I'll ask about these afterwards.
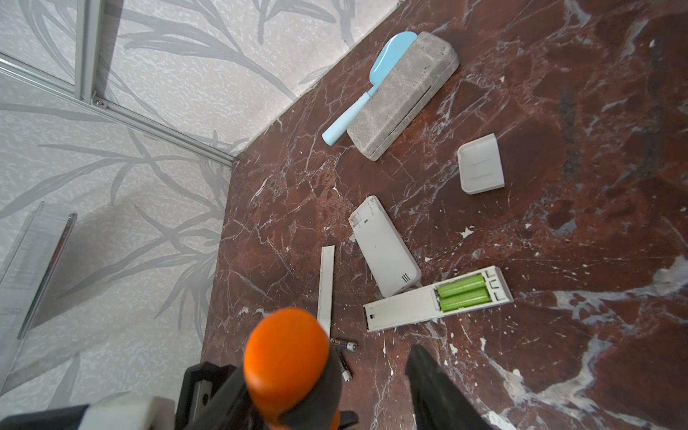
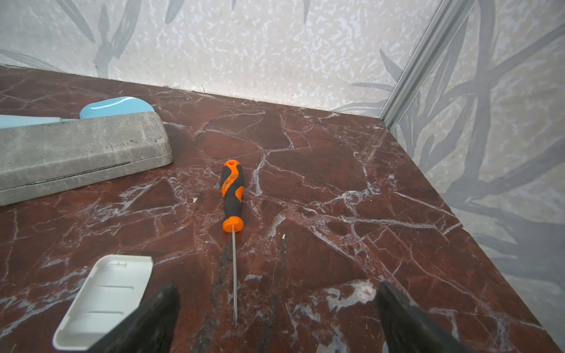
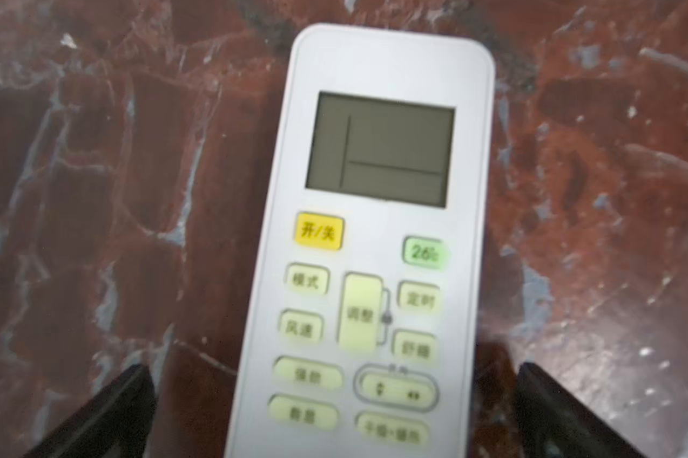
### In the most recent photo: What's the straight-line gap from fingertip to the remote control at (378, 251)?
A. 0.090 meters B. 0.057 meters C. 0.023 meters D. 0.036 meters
D. 0.036 meters

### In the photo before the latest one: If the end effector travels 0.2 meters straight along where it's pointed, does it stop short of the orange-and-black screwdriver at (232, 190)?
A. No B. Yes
A. No

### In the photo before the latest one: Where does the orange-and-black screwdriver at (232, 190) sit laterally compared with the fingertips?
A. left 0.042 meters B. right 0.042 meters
A. left 0.042 meters

